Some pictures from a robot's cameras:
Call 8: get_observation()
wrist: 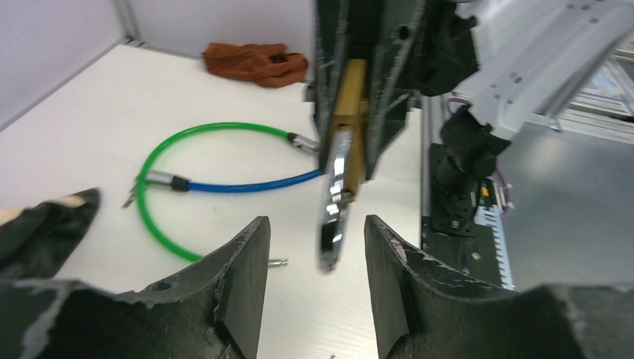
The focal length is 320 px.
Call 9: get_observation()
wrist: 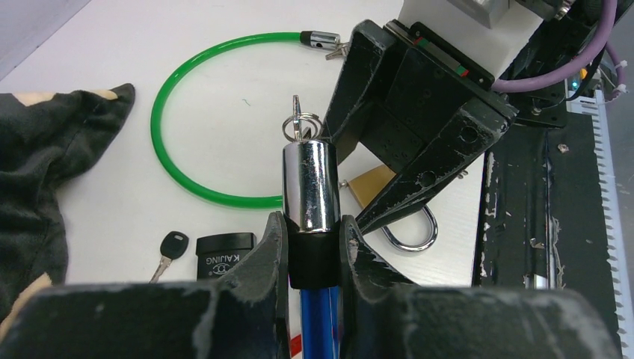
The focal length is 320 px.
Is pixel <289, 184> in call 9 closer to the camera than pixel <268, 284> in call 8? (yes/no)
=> Yes
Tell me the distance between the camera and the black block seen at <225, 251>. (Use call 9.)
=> 30.6 centimeters
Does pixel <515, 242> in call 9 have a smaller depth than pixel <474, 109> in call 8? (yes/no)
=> Yes
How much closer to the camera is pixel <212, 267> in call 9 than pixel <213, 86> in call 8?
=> 37.0 centimeters
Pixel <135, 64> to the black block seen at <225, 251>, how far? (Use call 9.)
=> 36.3 centimeters
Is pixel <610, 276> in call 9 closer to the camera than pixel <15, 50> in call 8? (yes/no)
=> Yes
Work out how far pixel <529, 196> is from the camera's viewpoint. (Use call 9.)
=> 34.3 centimeters
